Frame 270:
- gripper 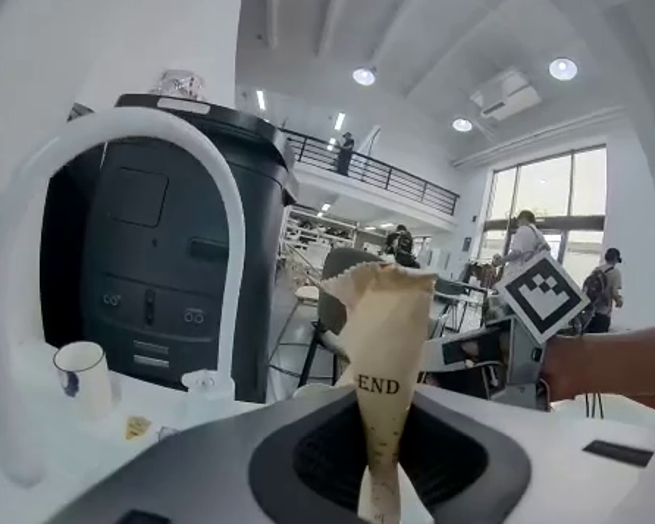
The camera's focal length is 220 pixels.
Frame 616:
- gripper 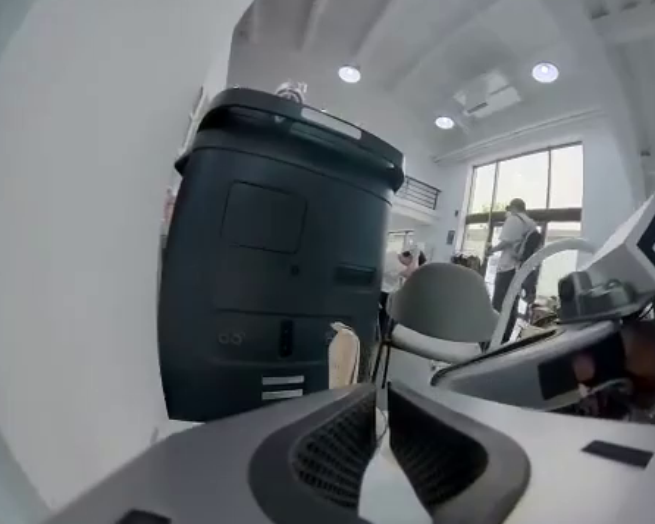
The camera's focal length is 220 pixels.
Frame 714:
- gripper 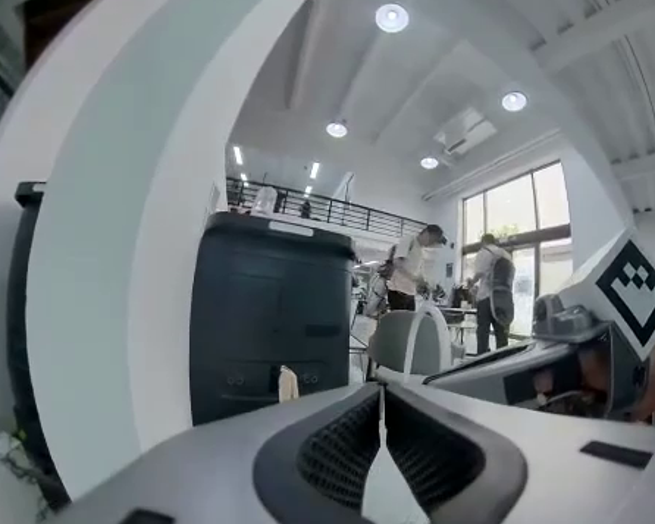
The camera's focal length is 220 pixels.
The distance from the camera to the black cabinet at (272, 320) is 0.66 m.
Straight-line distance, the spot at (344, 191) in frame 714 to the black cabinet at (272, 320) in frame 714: 6.31 m.
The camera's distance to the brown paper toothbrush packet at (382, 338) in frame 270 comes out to 0.07 m.
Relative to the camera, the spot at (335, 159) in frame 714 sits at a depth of 6.13 m.
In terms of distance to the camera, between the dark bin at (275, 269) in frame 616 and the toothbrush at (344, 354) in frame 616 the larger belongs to the dark bin.
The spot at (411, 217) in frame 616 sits 6.38 m from the camera.
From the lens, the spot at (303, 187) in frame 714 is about 6.54 m away.
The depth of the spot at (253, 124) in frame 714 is 5.54 m.
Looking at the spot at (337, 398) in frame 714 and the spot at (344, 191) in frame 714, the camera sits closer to the spot at (337, 398) in frame 714.
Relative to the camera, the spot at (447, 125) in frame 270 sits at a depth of 5.18 m.
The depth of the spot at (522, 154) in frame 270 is 3.91 m.
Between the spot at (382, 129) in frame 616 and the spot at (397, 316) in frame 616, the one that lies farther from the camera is the spot at (382, 129) in frame 616.
